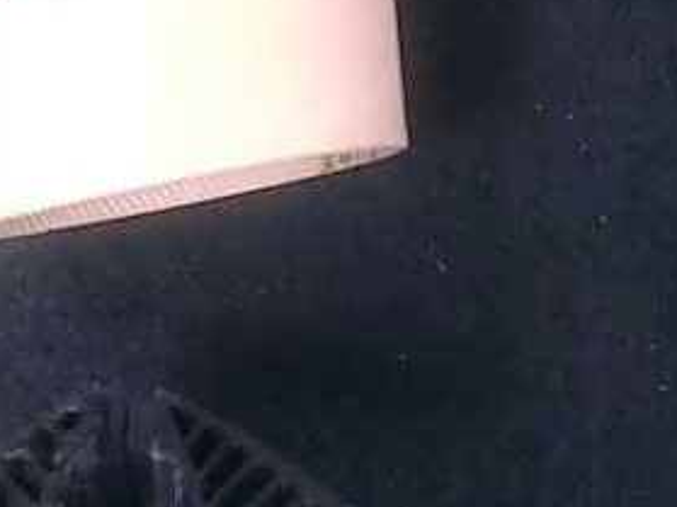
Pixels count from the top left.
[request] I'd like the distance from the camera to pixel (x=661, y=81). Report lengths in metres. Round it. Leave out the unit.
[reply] 0.16
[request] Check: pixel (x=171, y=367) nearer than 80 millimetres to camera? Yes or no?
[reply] no
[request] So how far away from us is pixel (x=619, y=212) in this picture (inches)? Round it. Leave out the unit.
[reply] 6
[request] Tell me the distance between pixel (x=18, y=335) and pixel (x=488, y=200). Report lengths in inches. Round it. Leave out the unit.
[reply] 3
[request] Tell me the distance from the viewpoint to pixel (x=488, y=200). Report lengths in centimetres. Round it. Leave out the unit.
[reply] 16
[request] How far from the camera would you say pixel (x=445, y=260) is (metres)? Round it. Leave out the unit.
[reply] 0.15
